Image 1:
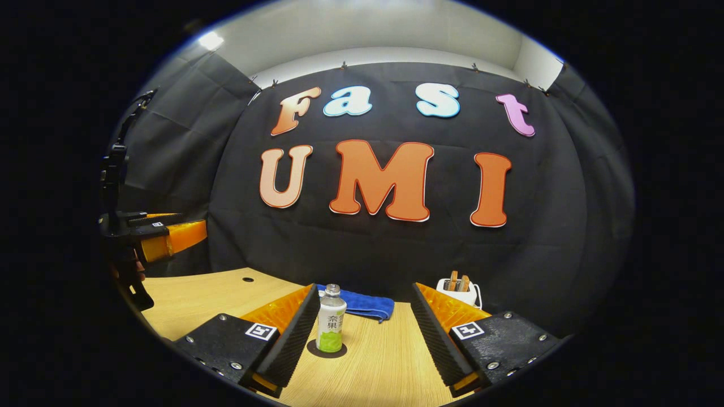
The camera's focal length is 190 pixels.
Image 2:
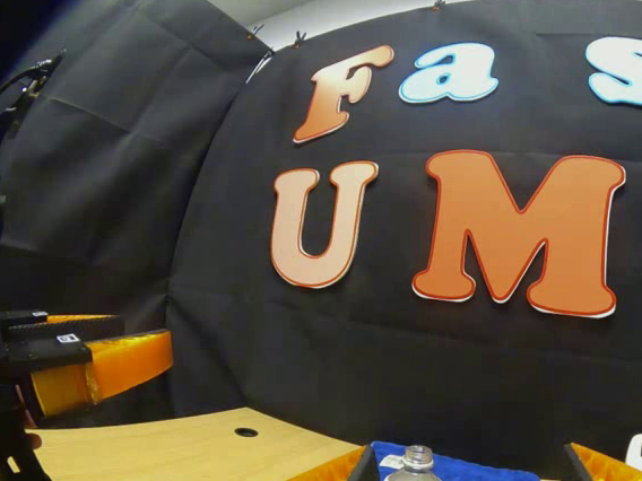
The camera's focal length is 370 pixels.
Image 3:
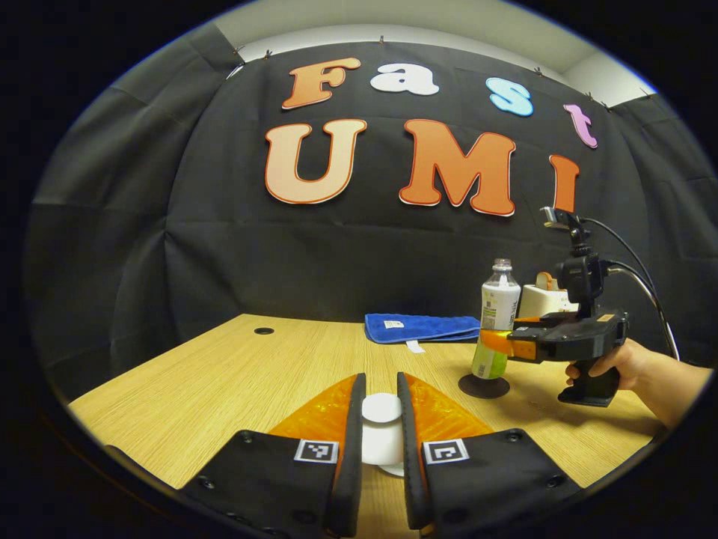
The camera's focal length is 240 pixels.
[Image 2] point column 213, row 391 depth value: 35 in.
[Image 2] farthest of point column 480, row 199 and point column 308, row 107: Point column 308, row 107.
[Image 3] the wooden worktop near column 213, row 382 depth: 12 in.
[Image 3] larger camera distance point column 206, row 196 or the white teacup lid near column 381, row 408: Point column 206, row 196.
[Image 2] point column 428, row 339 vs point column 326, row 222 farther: Point column 326, row 222.
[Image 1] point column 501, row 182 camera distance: 18 in.
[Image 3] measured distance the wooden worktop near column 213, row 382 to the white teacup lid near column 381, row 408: 13 in.
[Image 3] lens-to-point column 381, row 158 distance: 22 in.
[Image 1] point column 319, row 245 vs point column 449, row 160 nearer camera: Point column 449, row 160.
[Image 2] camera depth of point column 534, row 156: 20 in.
